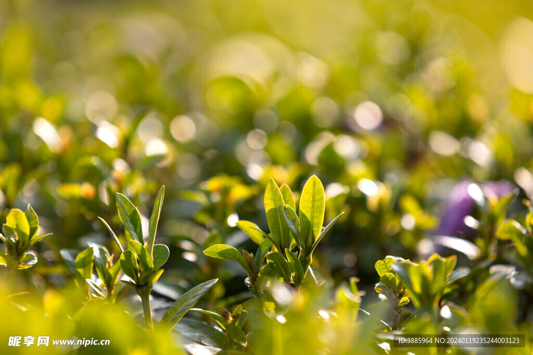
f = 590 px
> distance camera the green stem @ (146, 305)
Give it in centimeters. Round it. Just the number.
29
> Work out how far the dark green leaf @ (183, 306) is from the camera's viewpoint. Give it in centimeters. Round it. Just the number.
29
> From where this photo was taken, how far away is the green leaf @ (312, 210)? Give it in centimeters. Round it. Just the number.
29
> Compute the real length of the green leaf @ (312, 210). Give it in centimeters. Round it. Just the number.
4
